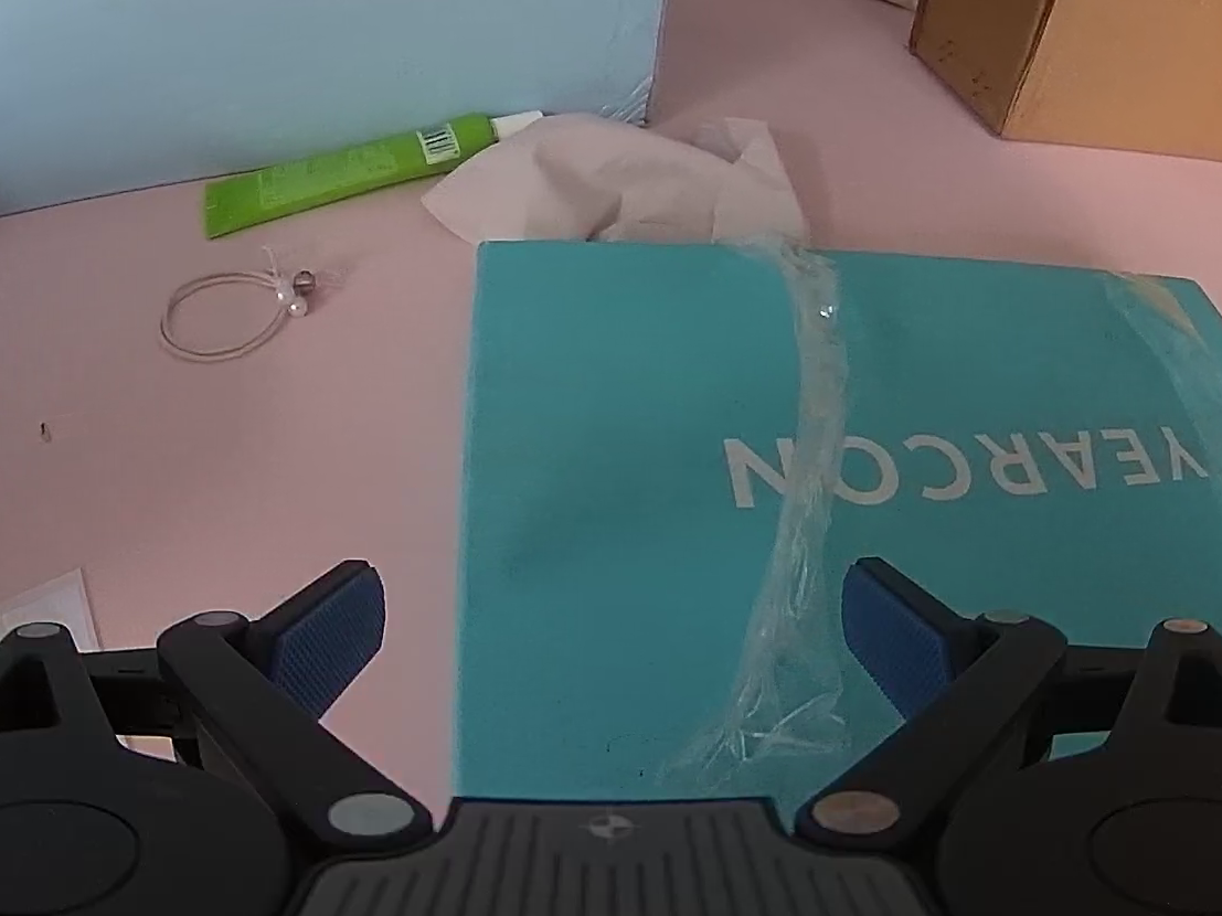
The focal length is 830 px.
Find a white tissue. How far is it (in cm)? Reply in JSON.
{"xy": [580, 176], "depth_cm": 32.1}
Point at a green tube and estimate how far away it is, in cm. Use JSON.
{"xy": [242, 200], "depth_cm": 32.2}
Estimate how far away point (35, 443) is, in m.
0.24
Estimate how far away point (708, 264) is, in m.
0.27
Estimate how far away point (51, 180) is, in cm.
31.3
